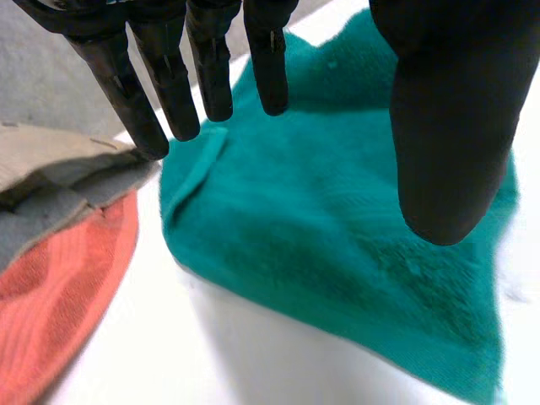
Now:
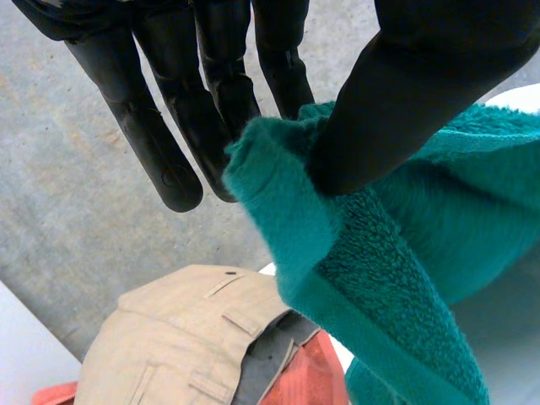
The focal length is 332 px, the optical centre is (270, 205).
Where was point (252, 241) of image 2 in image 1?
[81, 114]
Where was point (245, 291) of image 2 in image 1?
[17, 141]
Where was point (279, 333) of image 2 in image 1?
[69, 194]
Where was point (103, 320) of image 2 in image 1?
out of view
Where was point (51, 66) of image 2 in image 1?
out of view
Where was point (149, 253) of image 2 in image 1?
out of view
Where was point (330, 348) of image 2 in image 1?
[133, 208]
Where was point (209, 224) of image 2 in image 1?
[13, 83]
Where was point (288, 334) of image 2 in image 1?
[83, 196]
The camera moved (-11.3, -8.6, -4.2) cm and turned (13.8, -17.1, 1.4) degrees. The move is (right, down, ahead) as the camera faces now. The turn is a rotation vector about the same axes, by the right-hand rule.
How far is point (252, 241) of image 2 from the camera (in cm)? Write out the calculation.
Match in image 1: (81, 114)
Lens distortion: small
Corrected for the turn = (81, 114) rotated by (-13.8, 17.1, -1.4) degrees = (199, 205)
Parallax in x = 199 − 252 = -53 px
Pixels from centre = 199 − 270 = -71 px
Depth = (focal length × move right − pixels from centre × move ahead) ÷ parallax = (332 × (-11.3) − (-71) × (-4.2)) ÷ (-53) = (-3751.6 − 298.2) ÷ (-53) = -4049.8 ÷ (-53) = 76.4 cm
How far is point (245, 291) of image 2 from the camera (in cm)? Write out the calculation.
Match in image 1: (17, 141)
Lens distortion: small
Corrected for the turn = (17, 141) rotated by (-13.8, 17.1, -1.4) degrees = (150, 230)
Parallax in x = 150 − 245 = -95 px
Pixels from centre = 150 − 270 = -120 px
Depth = (focal length × move right − pixels from centre × move ahead) ÷ parallax = (332 × (-11.3) − (-120) × (-4.2)) ÷ (-95) = (-3751.6 − 504) ÷ (-95) = -4255.6 ÷ (-95) = 44.8 cm
